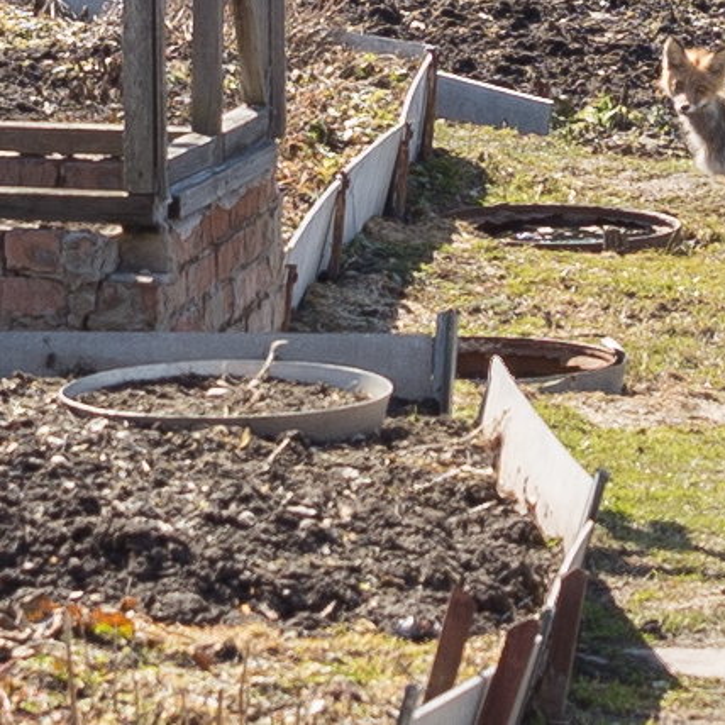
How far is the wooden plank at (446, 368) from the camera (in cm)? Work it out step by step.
Edge pixels: (446, 309), (442, 414)
True span ≈ 31.3 cm
Apparent span = √((446 − 442)² + (414 − 309)²) = 105 px
Focal length ≈ 4710 px
Depth = focal length × true span / apparent span = 4710 × 31.3 / 105 = 1404.0 cm
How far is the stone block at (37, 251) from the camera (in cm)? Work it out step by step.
Edge pixels: (0, 250), (66, 250)
True span ≈ 20.8 cm
Apparent span = 66 − 0 = 66 px
Depth = focal length × true span / apparent span = 4710 × 20.8 / 66 = 1484.4 cm
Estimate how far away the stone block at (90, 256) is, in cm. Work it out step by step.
Edge pixels: (54, 258), (119, 258)
True span ≈ 20.1 cm
Apparent span = 119 − 54 = 65 px
Depth = focal length × true span / apparent span = 4710 × 20.1 / 65 = 1456.5 cm
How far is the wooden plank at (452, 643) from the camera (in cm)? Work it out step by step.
Edge pixels: (461, 584), (430, 700)
True span ≈ 22.9 cm
Apparent span = √((461 − 430)² + (700 − 584)²) = 120 px
Depth = focal length × true span / apparent span = 4710 × 22.9 / 120 = 898.8 cm
